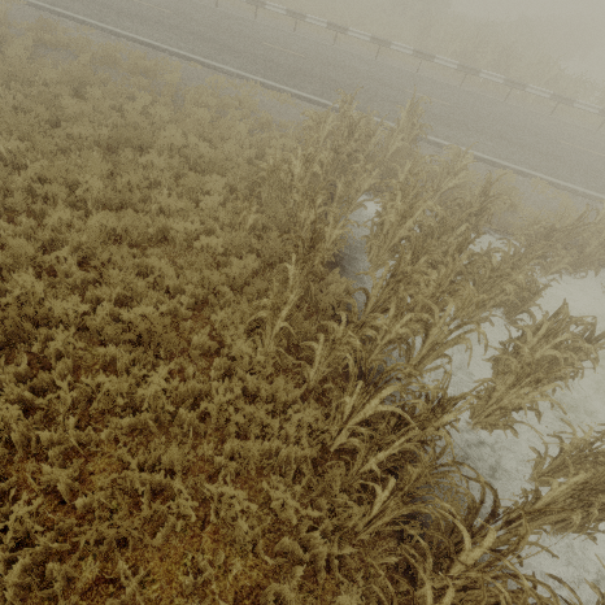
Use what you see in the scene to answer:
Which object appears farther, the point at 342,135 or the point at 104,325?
the point at 342,135

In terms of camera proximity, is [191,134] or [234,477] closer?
[234,477]

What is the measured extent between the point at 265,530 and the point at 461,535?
2008 mm

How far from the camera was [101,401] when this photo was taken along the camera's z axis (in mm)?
4793

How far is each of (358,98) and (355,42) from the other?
9038 millimetres

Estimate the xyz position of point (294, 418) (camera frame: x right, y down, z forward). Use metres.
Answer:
(-0.12, 1.44, 5.17)

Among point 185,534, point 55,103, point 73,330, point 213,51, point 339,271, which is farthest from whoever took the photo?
point 213,51

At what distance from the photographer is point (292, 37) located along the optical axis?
18153 mm

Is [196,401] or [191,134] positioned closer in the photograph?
[196,401]

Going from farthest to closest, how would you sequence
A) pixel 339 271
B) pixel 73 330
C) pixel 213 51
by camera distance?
1. pixel 213 51
2. pixel 339 271
3. pixel 73 330

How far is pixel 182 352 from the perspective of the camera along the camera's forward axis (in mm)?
5884

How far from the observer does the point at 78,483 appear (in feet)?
13.8

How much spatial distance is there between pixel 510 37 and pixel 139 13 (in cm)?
2141

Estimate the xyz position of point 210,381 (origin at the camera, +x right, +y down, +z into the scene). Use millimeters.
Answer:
(-1286, 1086, 5680)

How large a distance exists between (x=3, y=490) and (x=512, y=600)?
484 cm

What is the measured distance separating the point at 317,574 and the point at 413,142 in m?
10.2

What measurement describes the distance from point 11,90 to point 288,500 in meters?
11.3

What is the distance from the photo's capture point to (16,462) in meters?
4.25

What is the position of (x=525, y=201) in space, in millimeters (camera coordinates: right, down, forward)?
(6065, -2773, 11896)

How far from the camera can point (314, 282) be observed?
695 centimetres

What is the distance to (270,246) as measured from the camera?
7.41 meters

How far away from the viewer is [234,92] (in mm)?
12717

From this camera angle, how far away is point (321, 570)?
4.25 metres
